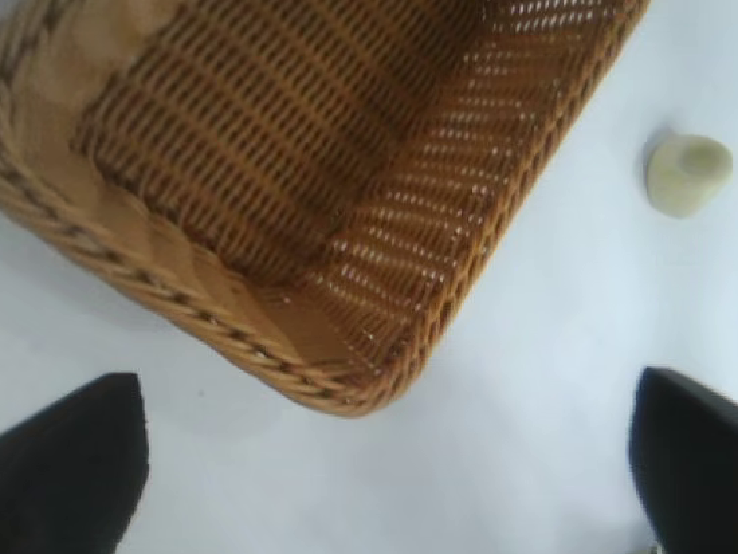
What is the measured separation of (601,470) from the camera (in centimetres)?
49.4

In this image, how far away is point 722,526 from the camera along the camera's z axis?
0.095 m

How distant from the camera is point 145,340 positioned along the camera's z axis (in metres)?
0.322

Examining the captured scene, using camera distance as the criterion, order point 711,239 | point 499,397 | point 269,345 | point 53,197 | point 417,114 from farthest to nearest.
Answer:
point 711,239 → point 499,397 → point 417,114 → point 269,345 → point 53,197

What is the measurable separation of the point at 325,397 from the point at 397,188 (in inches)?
5.11

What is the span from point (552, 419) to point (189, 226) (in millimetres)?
279

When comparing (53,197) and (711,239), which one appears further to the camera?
(711,239)

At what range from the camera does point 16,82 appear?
216 millimetres

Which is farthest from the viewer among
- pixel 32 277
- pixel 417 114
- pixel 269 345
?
pixel 417 114

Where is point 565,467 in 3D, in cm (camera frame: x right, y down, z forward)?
(13.5, 13.1, 47.4)

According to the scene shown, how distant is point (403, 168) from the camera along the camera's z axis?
0.355 meters

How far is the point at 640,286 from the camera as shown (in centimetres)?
49.6

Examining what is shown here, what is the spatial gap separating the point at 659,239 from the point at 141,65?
0.376m

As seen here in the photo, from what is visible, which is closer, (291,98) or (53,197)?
(53,197)

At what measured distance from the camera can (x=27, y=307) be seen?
0.975 feet

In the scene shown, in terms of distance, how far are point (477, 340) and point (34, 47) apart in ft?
0.940

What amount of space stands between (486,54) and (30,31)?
23.2cm

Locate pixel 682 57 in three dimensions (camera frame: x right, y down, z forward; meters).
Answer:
(0.226, -0.159, 0.495)

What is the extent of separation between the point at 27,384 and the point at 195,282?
0.105m

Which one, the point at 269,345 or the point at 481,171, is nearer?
the point at 269,345

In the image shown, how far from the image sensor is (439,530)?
1.383 feet

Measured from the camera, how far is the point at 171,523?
336mm

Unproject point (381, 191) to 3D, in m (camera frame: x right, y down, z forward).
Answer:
(0.007, -0.044, 0.354)
